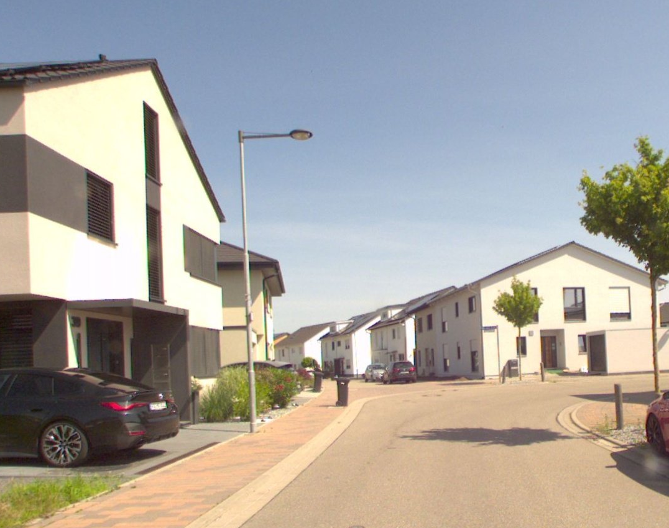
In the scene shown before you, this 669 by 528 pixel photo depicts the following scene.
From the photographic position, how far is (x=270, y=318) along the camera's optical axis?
114 ft

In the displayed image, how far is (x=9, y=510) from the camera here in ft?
20.5

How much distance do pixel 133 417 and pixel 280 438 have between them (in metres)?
3.49

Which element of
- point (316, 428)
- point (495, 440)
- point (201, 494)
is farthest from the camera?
point (316, 428)

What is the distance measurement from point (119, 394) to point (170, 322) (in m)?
5.64

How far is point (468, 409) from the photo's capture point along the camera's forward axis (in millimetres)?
17220

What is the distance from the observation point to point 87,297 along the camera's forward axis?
44.2ft

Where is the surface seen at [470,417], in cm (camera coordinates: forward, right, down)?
(1491, 357, 389)

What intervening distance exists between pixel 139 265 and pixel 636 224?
37.5 feet

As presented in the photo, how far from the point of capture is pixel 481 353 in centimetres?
3643

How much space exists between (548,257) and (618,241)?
93.1 ft

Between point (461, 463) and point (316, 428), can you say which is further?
point (316, 428)

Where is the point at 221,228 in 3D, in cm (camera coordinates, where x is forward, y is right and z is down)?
(2180, -361, -105)

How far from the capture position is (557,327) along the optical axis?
3696cm

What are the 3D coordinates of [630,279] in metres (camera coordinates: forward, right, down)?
(37.89, 19.85, 0.84)

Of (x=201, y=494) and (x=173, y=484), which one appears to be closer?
(x=201, y=494)

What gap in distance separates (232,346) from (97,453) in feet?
52.3

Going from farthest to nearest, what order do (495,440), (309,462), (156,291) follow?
(156,291)
(495,440)
(309,462)

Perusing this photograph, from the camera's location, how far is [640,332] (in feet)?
104

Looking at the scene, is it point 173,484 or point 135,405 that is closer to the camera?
point 173,484

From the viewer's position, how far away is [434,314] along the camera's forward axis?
158 ft

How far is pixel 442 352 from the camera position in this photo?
45913mm

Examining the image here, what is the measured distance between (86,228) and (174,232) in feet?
15.0
